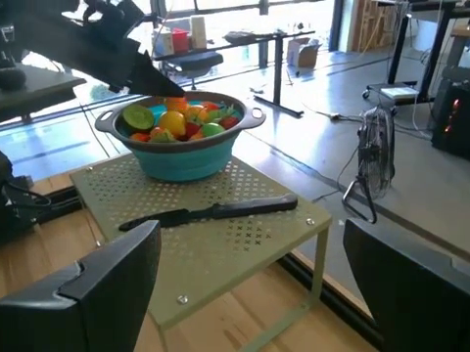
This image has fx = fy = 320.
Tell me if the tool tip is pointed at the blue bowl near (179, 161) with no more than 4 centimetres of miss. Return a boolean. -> False
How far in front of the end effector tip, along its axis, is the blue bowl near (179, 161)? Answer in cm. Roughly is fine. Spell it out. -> Twenty-nine centimetres.
